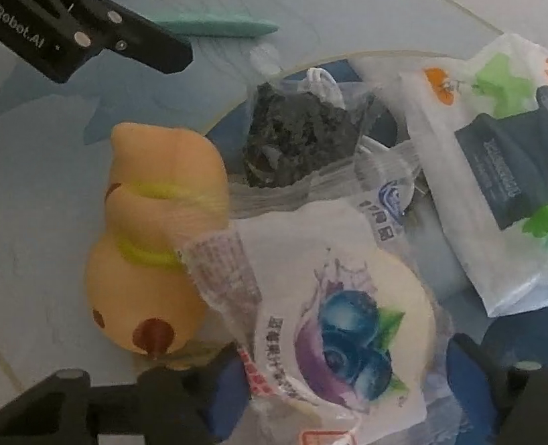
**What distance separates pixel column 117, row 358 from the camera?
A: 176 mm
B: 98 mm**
A

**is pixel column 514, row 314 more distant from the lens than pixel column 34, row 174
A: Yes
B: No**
B

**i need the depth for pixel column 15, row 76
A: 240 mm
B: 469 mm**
A

